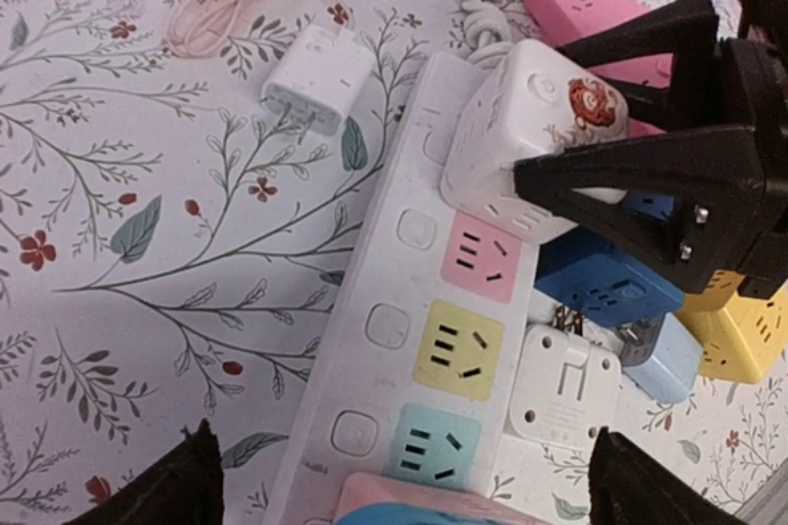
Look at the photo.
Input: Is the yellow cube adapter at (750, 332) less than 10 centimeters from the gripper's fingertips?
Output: no
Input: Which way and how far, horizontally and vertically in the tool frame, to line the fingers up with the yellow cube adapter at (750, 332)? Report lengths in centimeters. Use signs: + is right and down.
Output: (19, 5)
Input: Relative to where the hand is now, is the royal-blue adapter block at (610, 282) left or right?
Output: right
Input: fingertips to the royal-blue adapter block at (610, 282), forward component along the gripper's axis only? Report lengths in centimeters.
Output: 10
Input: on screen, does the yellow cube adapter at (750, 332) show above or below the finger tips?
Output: above
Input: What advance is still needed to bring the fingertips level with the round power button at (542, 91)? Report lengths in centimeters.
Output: 9
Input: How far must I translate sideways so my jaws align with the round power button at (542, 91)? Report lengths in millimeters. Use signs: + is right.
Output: 47
